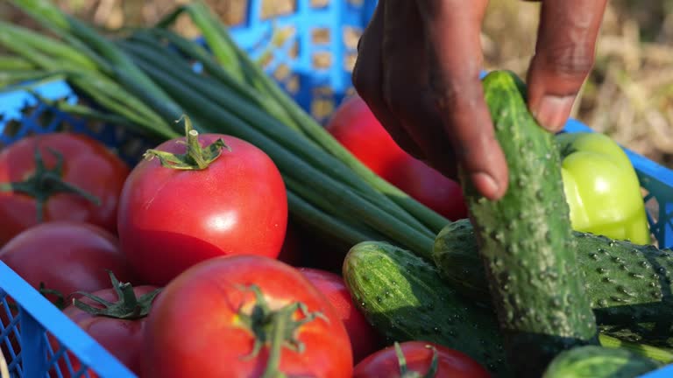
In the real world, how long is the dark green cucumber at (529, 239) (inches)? In real life, the dark green cucumber at (529, 239) is about 4 inches long.
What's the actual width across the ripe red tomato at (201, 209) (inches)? A grasp on the ripe red tomato at (201, 209) requires a jaw opening of about 3 inches.
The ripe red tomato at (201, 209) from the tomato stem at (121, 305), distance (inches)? A straight line from the ripe red tomato at (201, 209) to the tomato stem at (121, 305) would be 2 inches long.
